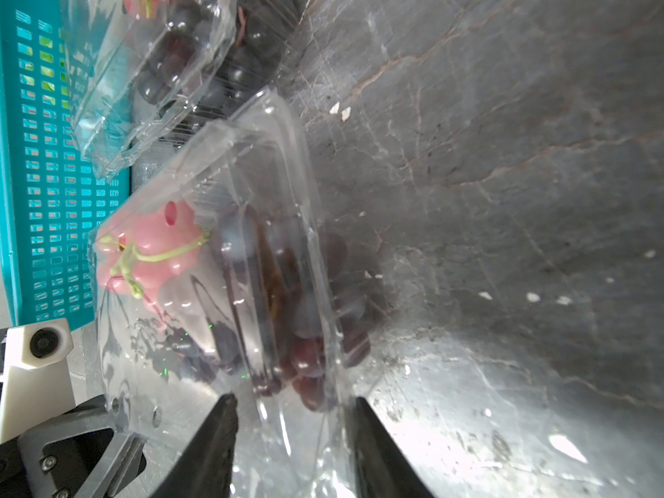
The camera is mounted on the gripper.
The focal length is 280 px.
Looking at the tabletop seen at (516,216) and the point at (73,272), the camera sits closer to the tabletop seen at (516,216).
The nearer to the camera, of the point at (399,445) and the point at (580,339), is the point at (580,339).
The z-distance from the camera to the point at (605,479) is 9.9 cm.
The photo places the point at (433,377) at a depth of 12.5 cm.
